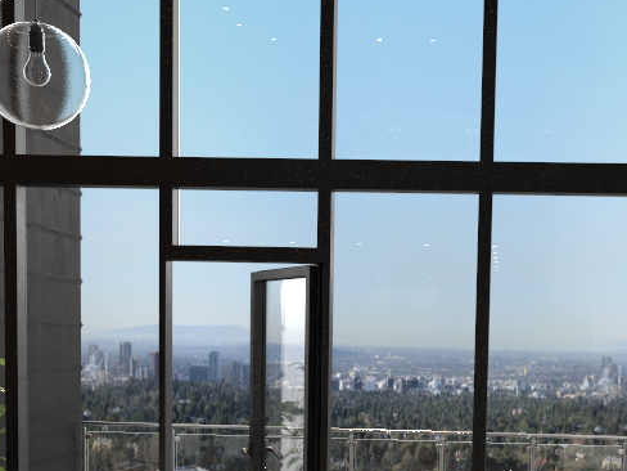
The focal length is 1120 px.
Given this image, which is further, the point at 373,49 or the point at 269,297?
the point at 269,297

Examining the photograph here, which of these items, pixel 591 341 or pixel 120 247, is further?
pixel 120 247

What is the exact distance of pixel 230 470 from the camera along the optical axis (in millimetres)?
10855

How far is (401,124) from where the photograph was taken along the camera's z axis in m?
6.22

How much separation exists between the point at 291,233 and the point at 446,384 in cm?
117

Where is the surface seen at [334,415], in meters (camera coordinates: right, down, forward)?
(0.11, 0.97, 6.13)

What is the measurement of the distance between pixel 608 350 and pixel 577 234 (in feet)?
2.10

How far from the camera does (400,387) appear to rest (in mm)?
6088

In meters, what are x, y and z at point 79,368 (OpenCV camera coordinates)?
(-1.30, 0.74, 6.39)

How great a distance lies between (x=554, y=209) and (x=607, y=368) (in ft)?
2.95

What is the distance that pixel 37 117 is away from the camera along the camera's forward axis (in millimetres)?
2725

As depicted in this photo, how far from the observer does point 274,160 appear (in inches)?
245

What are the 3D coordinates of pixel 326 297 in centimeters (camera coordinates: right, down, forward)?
(7, 33, 610)

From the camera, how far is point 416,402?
19.9ft

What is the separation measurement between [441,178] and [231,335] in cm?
1839

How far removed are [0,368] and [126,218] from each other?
3.61 ft

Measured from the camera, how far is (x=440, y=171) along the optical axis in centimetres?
606

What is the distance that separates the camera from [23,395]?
6.40m

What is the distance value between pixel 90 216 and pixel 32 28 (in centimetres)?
381

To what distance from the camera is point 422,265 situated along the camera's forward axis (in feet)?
20.1

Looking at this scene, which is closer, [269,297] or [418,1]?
[418,1]
